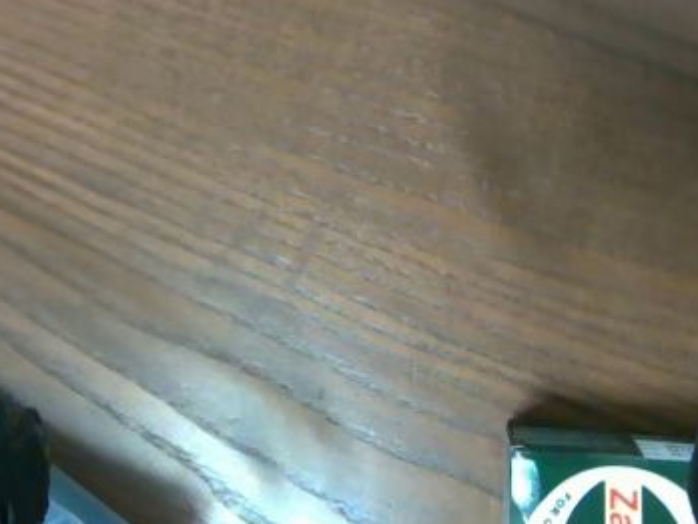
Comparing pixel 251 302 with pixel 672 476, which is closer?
pixel 672 476

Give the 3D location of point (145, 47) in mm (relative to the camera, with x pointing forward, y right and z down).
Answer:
(236, -75, -79)

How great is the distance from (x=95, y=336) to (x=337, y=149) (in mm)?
111

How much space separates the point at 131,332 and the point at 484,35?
0.529 feet

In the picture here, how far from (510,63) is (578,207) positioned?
0.173 ft

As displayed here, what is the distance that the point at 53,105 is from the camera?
24.3cm

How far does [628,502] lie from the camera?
18.2cm

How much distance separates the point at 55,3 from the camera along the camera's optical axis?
24.3 cm

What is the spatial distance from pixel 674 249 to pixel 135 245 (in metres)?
0.184

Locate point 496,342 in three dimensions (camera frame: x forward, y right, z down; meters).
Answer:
(0.214, 0.048, 0.026)

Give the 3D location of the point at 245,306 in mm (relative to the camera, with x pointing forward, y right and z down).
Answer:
(229, -36, 15)

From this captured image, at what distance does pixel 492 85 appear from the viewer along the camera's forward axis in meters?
0.213

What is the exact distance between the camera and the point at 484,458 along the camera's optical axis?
21.5 centimetres

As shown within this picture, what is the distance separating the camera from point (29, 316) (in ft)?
0.803

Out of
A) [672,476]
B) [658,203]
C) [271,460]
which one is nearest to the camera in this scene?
[672,476]

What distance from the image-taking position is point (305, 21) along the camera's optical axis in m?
0.225

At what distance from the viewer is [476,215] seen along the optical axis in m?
0.214

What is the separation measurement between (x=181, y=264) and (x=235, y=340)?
0.110ft

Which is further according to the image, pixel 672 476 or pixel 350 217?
pixel 350 217

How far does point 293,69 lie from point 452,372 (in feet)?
0.384

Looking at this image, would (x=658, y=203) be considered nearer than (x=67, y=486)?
Yes

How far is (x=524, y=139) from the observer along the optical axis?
211 mm

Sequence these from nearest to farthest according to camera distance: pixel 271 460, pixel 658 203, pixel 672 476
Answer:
1. pixel 672 476
2. pixel 658 203
3. pixel 271 460
